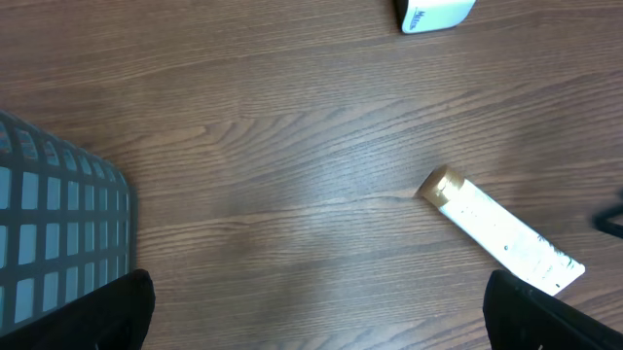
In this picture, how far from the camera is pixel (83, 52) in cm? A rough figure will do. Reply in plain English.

About 42 cm.

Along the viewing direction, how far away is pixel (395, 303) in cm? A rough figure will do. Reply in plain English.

I'd estimate 39 cm.

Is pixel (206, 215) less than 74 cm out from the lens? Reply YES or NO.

YES.

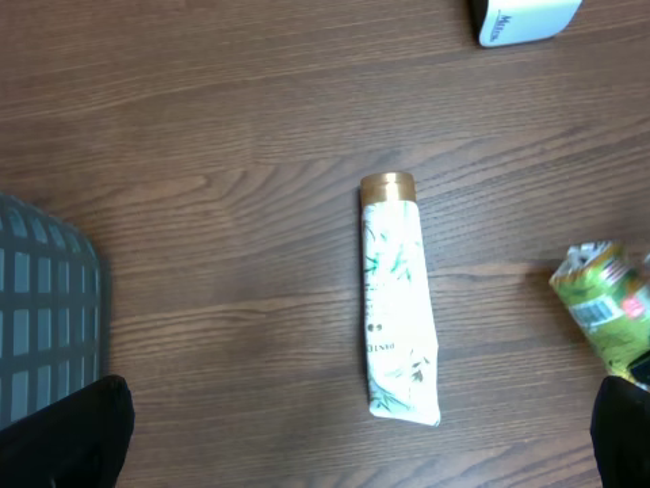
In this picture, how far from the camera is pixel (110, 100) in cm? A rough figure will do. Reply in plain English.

About 43 cm.

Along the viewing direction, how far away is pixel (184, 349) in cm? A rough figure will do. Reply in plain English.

I'd estimate 40 cm.

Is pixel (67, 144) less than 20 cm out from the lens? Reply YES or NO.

NO.

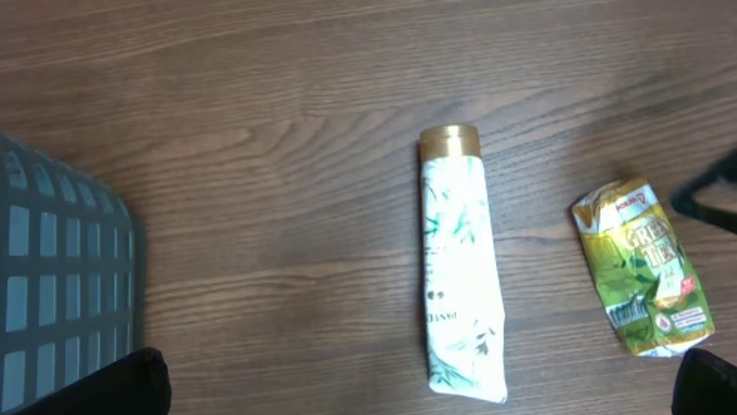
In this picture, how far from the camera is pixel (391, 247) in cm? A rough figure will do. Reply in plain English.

About 40 cm.

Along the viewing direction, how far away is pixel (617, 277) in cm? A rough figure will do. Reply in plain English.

I'd estimate 35 cm.

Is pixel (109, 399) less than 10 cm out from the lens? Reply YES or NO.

YES.

